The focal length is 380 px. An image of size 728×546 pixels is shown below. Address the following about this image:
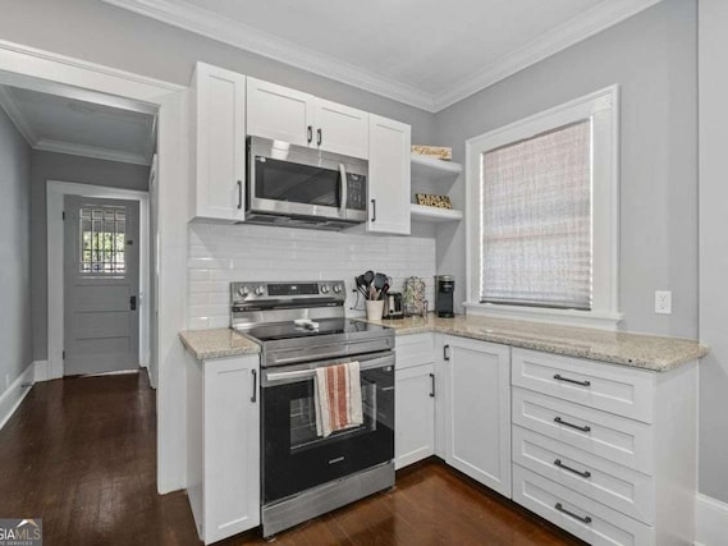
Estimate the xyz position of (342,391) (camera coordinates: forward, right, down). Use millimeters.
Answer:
(1972, -112, 622)

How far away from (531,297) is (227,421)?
2.06 meters

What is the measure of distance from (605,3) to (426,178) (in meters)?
1.60

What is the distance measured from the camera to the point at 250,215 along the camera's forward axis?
86.2 inches

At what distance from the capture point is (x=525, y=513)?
1979 millimetres

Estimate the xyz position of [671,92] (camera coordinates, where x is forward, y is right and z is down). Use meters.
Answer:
(1.94, 1.60, -0.94)

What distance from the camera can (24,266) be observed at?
4125 millimetres

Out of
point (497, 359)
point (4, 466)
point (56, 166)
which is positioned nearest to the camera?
point (497, 359)

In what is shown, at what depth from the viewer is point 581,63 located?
2.33 m

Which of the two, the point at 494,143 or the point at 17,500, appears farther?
the point at 494,143

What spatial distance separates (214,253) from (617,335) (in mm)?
2395

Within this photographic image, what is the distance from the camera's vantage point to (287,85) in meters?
2.65

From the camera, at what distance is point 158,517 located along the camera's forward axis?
1998mm

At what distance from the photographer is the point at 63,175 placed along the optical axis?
4506 mm

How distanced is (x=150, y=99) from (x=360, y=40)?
136 cm

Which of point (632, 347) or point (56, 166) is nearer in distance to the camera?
point (632, 347)

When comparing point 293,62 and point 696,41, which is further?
point 293,62

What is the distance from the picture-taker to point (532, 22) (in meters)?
2.30

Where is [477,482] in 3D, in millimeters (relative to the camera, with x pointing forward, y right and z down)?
(2249, 683, 1257)

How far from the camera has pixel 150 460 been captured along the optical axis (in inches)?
102

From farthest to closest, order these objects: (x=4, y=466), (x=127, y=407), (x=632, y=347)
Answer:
(x=127, y=407)
(x=4, y=466)
(x=632, y=347)

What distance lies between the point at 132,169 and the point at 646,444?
565 centimetres

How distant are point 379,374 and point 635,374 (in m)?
1.23
